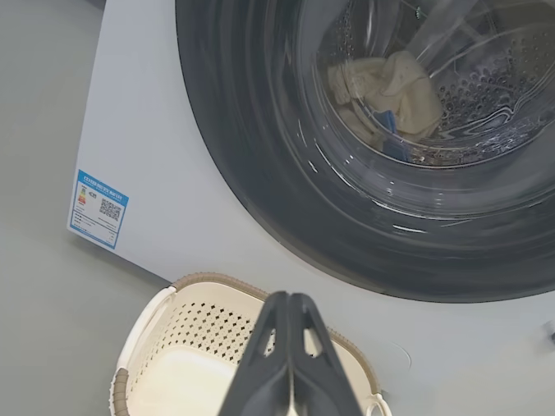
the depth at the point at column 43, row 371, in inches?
15.4 inches
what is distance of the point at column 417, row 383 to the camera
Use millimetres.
536 millimetres
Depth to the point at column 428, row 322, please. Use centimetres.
47.3 centimetres
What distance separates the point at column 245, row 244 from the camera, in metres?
0.484 metres
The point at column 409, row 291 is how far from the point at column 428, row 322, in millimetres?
85 millimetres
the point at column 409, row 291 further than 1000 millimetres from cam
No
